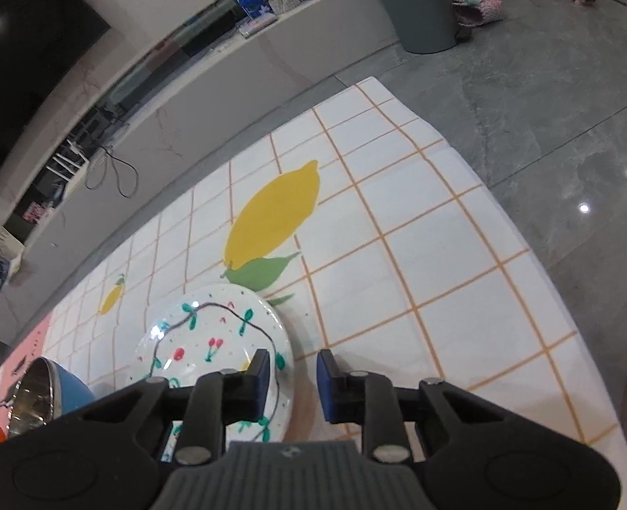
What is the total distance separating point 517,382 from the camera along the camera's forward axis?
0.384 feet

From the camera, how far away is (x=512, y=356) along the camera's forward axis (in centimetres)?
12.4

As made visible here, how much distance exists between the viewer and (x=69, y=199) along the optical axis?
47.76 inches

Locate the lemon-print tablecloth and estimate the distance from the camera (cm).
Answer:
(434, 267), 16.4 cm

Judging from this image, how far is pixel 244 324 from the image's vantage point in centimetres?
19.6

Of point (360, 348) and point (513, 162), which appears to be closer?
point (360, 348)

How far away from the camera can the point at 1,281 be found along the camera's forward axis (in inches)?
55.44

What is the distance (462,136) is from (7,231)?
2.273 metres

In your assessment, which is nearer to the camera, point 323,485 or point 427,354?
point 323,485

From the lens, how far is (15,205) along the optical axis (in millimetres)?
1353

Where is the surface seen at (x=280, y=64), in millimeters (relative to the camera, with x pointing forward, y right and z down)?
(1113, -113, -709)

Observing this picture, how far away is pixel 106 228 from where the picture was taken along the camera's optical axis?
54.32 inches

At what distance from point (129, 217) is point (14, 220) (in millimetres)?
944

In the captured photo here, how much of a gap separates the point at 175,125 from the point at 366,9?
857 millimetres

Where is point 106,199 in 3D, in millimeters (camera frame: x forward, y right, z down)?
(1274, -903, -257)

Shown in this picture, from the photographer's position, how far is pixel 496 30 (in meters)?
0.920

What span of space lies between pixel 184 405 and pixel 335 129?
0.796ft

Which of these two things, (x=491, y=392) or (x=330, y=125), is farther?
(x=330, y=125)
